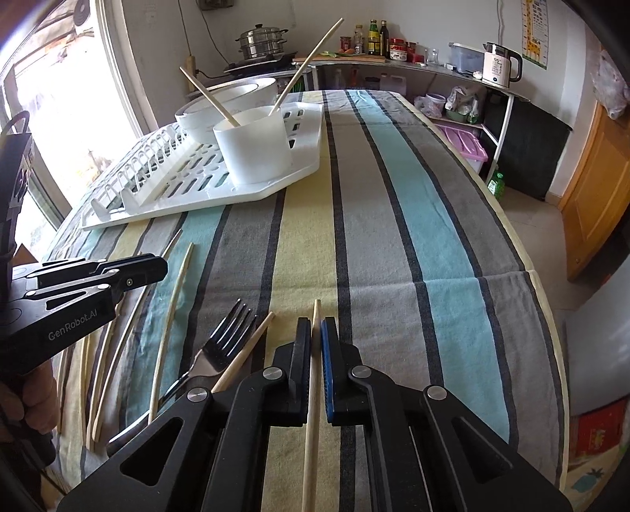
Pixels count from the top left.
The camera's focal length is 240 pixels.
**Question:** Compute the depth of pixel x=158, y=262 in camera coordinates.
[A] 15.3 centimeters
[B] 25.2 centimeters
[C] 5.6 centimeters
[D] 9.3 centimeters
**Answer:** [A] 15.3 centimeters

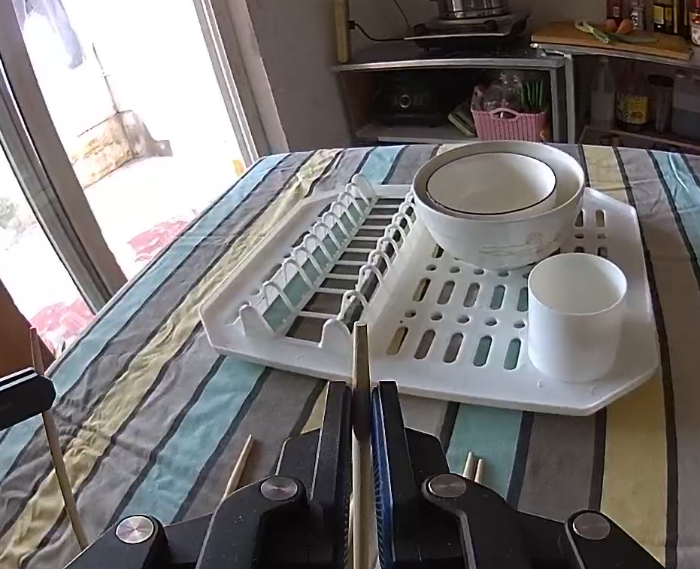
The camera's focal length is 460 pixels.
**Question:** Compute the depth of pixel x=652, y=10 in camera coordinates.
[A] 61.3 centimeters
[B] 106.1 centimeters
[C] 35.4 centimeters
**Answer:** [B] 106.1 centimeters

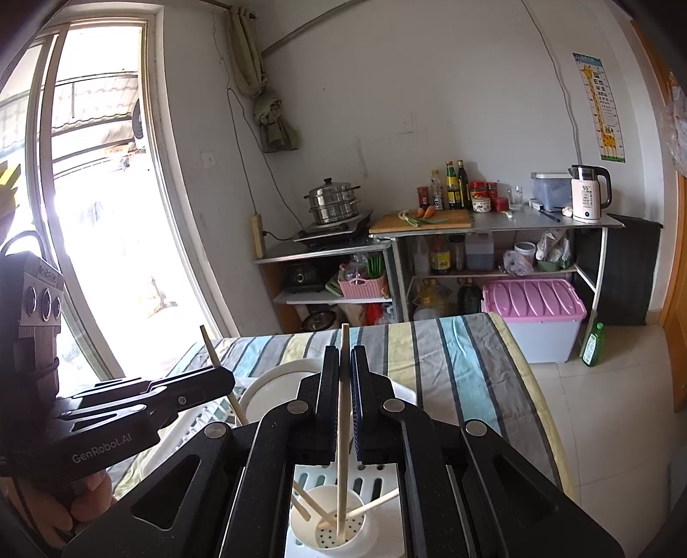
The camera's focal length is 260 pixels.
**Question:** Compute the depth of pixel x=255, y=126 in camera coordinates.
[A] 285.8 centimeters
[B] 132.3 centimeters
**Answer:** [B] 132.3 centimeters

